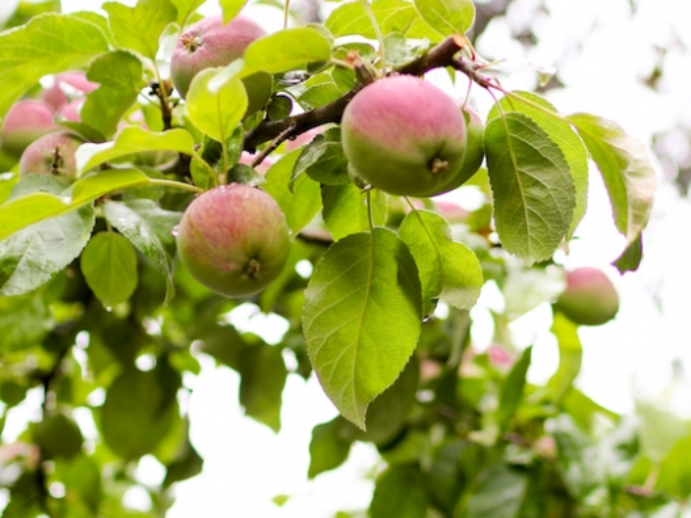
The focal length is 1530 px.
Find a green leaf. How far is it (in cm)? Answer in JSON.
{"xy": [362, 316], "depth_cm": 63.6}
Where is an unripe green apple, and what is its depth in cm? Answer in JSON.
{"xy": [404, 135], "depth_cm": 56.2}
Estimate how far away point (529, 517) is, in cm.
82.1
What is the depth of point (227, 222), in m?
0.602
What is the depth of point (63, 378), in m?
0.917
